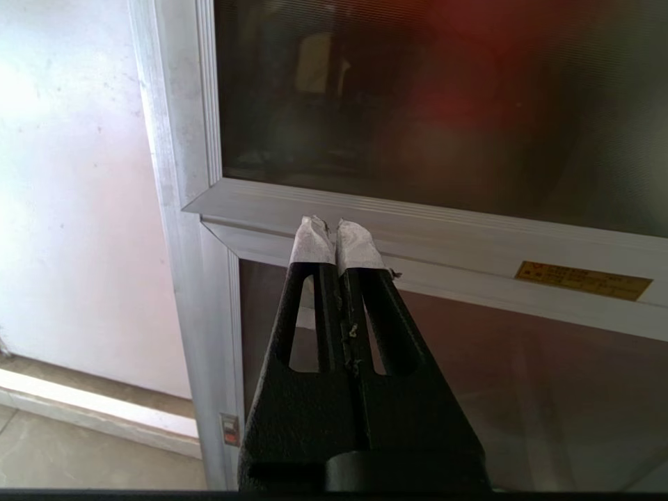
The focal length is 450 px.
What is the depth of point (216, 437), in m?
0.62
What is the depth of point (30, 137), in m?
0.64
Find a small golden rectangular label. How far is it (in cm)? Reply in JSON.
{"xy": [584, 279], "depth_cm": 31.9}
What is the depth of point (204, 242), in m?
0.38
